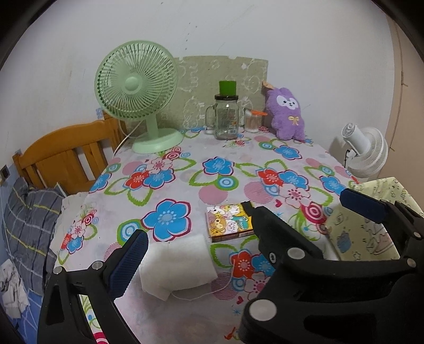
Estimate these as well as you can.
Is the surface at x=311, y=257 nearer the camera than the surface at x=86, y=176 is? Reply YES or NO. YES
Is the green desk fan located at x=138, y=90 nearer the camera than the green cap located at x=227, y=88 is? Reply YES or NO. YES
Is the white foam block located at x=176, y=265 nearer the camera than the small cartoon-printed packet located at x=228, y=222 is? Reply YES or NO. YES
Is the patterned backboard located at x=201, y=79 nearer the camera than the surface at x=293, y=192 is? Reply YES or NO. NO
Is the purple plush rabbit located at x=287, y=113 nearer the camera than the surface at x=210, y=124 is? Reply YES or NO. YES
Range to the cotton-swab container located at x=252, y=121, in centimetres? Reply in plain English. 53.1 centimetres, roughly.
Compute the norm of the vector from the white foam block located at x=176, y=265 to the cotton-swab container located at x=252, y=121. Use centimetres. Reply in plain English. roughly 51.0 centimetres
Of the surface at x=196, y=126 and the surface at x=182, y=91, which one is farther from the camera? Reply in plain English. The surface at x=196, y=126 is deeper.
